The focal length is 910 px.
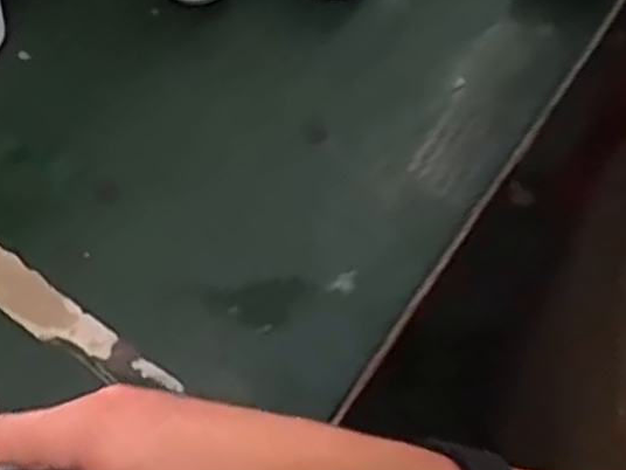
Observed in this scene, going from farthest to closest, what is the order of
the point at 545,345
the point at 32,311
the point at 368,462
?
1. the point at 545,345
2. the point at 32,311
3. the point at 368,462

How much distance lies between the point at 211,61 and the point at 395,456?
31.9 centimetres

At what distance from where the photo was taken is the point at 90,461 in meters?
0.337

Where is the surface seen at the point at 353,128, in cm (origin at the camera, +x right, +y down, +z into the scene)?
(2.5, -6.8, 58.4)

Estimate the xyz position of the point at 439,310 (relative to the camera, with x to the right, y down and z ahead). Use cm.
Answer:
(14.7, 8.7, 113.0)

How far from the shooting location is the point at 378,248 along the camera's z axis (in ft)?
1.747

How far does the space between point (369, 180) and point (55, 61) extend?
21.6 cm

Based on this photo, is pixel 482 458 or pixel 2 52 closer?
pixel 482 458

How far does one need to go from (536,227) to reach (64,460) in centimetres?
118.1

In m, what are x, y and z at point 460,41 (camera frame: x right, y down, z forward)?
(0.098, -0.131, 0.625)

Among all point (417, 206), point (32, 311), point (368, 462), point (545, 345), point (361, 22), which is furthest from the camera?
point (545, 345)

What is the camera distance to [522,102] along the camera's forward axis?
62.9 centimetres

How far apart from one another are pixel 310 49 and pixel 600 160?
75.9 cm

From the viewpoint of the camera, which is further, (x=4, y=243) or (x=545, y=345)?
(x=545, y=345)

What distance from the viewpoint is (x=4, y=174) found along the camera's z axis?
1.709ft

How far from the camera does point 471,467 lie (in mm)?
383

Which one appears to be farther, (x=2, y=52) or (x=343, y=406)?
(x=2, y=52)

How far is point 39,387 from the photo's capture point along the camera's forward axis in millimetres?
467

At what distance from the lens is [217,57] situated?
23.52 inches

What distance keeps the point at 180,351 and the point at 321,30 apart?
0.812 feet

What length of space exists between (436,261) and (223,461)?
225 millimetres

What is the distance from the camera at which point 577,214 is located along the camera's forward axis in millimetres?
1371

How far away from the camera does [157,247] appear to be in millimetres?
512
